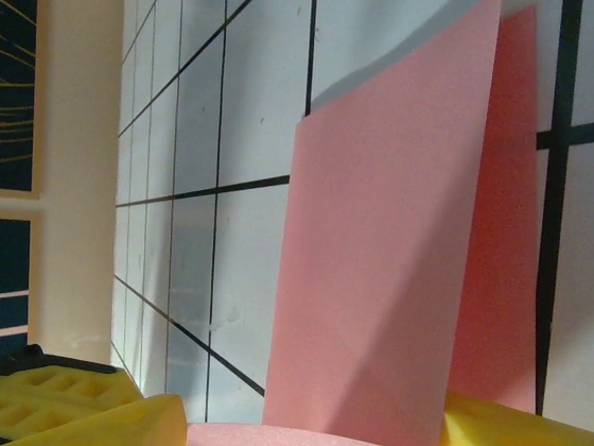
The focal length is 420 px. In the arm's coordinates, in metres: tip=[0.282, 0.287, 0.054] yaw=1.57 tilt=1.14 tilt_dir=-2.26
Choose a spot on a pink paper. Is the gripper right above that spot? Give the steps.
Pink paper: at (386, 158)
Spot straight below the gripper: (393, 400)
Error right in the image ≈ -0.004 m
Error up in the image ≈ 0.067 m
Image right, in the arm's axes = (cos(yaw), sin(yaw)) = (cos(1.57), sin(1.57)) = (0.001, 1.000)
Image up, in the arm's axes = (-sin(yaw), cos(yaw)) = (-1.000, 0.001)
Move = error right × image right + error up × image up = -0.004 × (0.001, 1.000) + 0.067 × (-1.000, 0.001) = (-0.067, -0.004) m
New position = tip + move = (0.282, 0.287) + (-0.067, -0.004) = (0.215, 0.283) m
Distance to move = √((-0.067)² + (-0.004)²) = 0.067 m
Lined up (within 0.02 m)? 0.067 ≥ 0.02, so no
